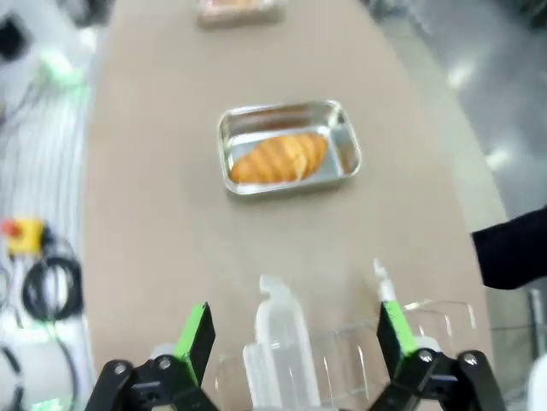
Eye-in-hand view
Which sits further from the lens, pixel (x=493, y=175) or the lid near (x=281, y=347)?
Pixel (x=493, y=175) lies farther out.
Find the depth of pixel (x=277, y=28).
Roughly 55.6 cm.
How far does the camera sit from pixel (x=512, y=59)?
196.0 cm or so.
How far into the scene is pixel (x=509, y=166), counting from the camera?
Roughly 158.0 cm.
